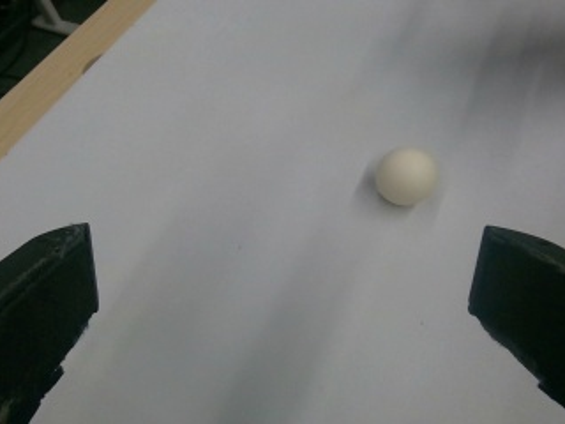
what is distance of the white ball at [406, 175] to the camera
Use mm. About 251 mm.
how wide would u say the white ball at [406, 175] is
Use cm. About 3.9 cm.
